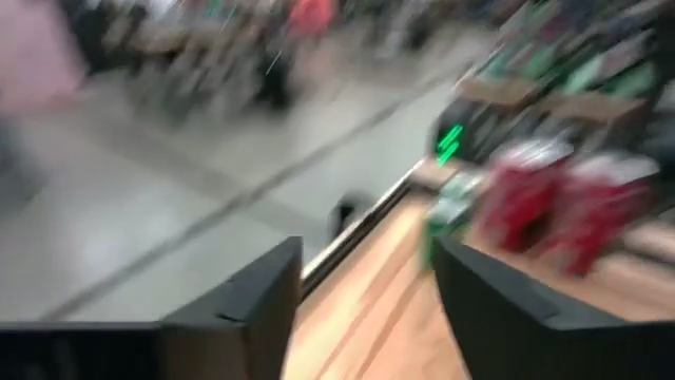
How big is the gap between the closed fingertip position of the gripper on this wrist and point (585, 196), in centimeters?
30.7

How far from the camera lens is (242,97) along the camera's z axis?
399.7 cm

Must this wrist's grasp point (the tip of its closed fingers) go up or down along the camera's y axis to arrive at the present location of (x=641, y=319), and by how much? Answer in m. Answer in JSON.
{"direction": "down", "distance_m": 0.105}

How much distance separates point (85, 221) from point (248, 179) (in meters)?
1.024

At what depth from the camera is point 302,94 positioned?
13.681 ft

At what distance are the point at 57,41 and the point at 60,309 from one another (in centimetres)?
329.6

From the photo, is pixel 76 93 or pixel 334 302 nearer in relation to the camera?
pixel 334 302

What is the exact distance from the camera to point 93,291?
63.69 inches

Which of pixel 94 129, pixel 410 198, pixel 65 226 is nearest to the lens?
pixel 410 198

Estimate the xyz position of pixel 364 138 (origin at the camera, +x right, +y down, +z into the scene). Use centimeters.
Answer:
(22.4, -49.0, 310.3)

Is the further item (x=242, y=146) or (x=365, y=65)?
(x=365, y=65)

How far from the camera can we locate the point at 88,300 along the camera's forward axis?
1577 millimetres

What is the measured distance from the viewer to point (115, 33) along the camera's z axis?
2.953 m

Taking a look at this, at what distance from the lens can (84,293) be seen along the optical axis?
5.269 feet

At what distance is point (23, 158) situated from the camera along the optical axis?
2.433m

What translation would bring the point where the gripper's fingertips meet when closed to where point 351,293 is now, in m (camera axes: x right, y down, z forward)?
(0.010, 0.145, 0.447)

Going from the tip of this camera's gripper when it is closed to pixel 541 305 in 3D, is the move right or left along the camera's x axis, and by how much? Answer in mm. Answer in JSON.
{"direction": "right", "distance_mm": 27}

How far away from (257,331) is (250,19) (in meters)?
4.033

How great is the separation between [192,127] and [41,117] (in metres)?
1.557

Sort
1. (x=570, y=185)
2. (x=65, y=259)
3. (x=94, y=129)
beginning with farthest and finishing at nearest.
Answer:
(x=94, y=129)
(x=65, y=259)
(x=570, y=185)

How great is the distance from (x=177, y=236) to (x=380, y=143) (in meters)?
1.819

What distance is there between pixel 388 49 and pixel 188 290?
5.159 m

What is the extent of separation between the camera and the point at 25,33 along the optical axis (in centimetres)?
329.1

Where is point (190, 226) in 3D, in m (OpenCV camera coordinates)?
(-0.895, 0.201, 2.043)

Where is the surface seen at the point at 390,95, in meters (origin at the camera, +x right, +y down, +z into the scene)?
(0.615, -1.170, 4.108)

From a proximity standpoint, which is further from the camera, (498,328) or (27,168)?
(27,168)

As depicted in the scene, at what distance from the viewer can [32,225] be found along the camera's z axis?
6.710ft
